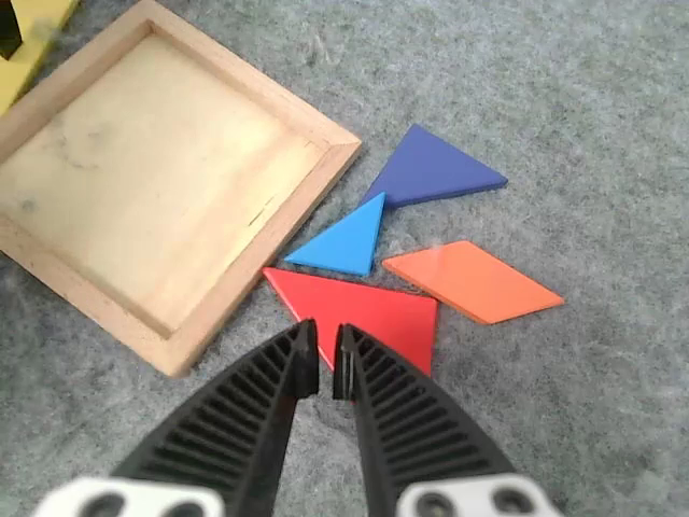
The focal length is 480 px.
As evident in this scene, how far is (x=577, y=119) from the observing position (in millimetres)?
232

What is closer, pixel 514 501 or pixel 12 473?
pixel 514 501

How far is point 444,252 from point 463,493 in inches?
5.03

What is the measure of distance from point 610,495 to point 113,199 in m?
0.224

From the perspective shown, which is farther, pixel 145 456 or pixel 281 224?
pixel 281 224

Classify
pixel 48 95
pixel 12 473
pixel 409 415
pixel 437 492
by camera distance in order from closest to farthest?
pixel 437 492 < pixel 409 415 < pixel 12 473 < pixel 48 95

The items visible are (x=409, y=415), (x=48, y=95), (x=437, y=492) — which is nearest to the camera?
(x=437, y=492)

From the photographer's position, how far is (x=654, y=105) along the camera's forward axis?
0.240m

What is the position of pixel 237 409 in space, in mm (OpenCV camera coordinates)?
(-23, 29, 94)

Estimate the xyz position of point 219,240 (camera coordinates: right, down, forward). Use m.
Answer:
(-0.055, -0.007, 0.196)

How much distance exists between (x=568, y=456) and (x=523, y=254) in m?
0.080

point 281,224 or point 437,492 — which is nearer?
point 437,492

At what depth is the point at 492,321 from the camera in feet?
0.622

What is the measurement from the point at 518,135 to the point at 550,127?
1.7 cm

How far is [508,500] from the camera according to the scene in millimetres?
75

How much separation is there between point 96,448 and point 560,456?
0.552 ft

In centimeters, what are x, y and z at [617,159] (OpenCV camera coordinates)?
(12.2, -4.6, 22.7)

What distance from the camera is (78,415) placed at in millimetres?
173

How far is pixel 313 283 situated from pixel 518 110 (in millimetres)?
131

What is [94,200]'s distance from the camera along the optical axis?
19.7cm

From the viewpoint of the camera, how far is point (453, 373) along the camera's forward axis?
0.189 m

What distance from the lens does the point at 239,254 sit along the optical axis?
0.192 meters

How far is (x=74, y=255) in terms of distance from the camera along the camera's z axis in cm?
18.9
